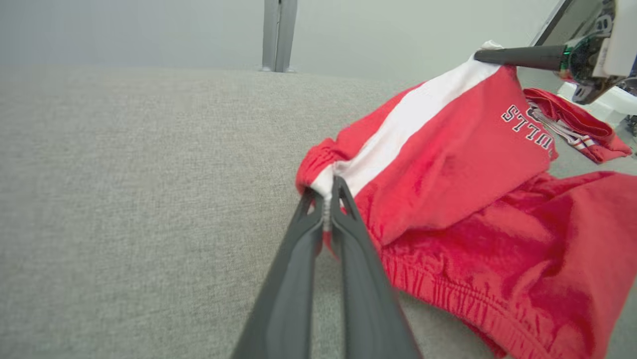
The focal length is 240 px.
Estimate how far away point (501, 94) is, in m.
0.232
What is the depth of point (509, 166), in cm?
18.6
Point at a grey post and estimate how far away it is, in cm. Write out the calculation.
Location: (279, 35)
Edges: (263, 35), (293, 36)
Span in the image = sqrt((293 - 263)^2 + (36 - 35)^2) = 30 px
Real span: about 7.4 cm
Distance = focal length * real span / span in the image = 240 * 7.4 / 30 = 59.2 cm
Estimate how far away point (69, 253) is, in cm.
12.6
